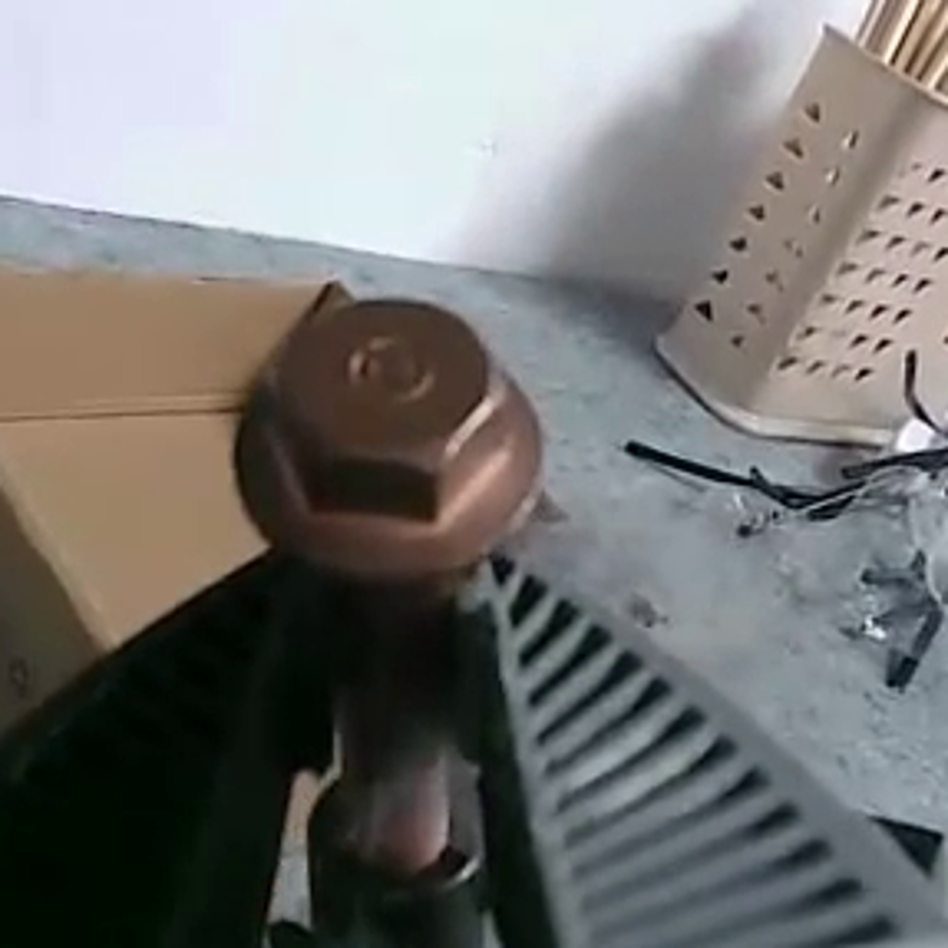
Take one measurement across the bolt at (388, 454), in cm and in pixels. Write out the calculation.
Physical size ≈ 2.2 cm
Edges: (345, 577), (440, 309)
Size in pixels = sqrt((440 - 345)^2 + (577 - 309)^2) = 284 px
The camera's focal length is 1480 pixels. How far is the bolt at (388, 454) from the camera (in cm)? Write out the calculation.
Distance from the camera = focal length * physical size / size in pixels = 1480 * 2.2 / 284 = 11.5 cm
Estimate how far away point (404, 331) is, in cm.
11.4
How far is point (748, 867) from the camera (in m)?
0.090
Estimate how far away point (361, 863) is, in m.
0.130
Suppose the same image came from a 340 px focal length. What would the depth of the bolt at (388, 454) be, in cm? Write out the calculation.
Distance from the camera = focal length * physical size / size in pixels = 340 * 2.2 / 284 = 2.6 cm
